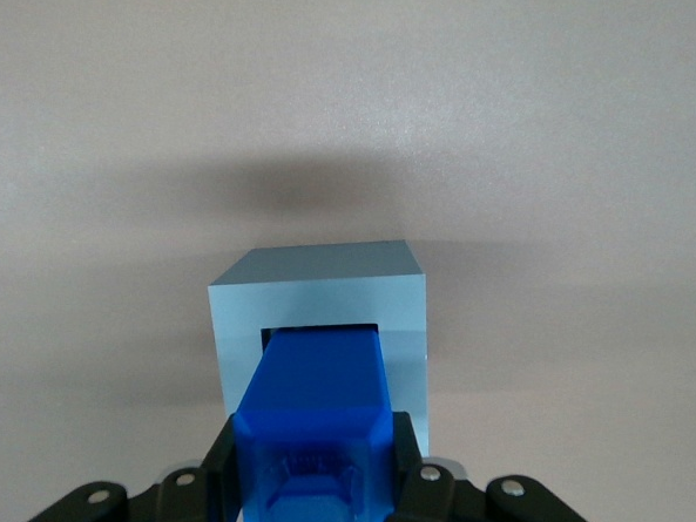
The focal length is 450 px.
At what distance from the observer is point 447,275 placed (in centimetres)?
26.8

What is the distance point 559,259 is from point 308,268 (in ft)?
0.498

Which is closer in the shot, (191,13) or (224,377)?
(224,377)

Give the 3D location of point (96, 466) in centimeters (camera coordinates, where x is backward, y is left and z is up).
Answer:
(-30.0, 16.9, -13.8)

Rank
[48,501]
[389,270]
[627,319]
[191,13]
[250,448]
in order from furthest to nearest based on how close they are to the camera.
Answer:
1. [48,501]
2. [627,319]
3. [191,13]
4. [389,270]
5. [250,448]

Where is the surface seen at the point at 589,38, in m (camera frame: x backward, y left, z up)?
(-0.240, -0.129, 0.119)

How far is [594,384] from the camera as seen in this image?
0.281 metres

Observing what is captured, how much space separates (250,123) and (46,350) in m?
0.193

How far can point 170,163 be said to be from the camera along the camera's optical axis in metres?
0.258

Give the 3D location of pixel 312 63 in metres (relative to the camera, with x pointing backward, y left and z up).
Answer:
(-0.246, 0.019, 0.107)

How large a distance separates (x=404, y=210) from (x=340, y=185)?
3.9 cm

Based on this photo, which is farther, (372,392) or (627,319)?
(627,319)

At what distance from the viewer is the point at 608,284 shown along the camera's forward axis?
0.877 ft

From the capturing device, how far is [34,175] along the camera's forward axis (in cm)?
26.1

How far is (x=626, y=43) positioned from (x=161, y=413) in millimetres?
349

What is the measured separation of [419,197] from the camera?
25.9cm

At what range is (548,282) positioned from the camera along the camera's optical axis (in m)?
0.268

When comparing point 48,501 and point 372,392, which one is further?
point 48,501

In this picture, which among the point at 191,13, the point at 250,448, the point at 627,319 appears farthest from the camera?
the point at 627,319

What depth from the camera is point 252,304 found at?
0.195 m

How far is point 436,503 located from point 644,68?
0.258 m

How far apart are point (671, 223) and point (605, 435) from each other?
5.52 inches

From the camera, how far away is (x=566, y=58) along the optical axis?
24.2cm
